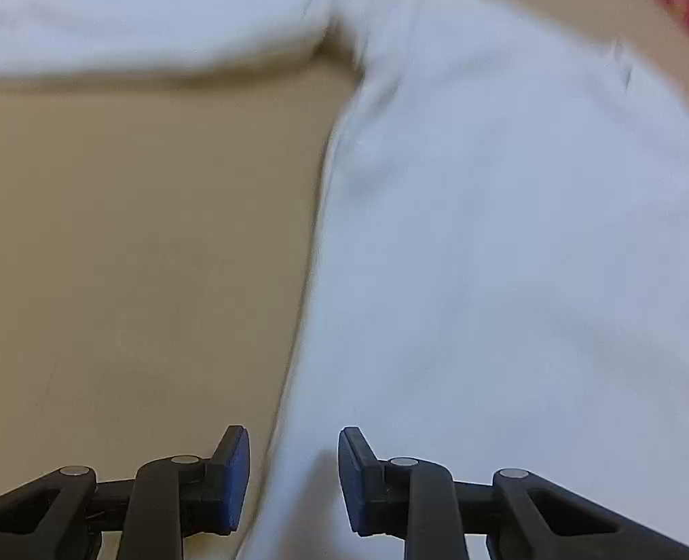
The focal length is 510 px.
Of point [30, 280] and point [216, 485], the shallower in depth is point [216, 485].
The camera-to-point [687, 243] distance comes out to 31 cm.
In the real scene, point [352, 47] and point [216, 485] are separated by 25 cm, point to point.
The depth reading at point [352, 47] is 27 cm.
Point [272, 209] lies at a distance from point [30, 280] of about 10 cm.
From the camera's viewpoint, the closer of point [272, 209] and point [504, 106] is point [272, 209].
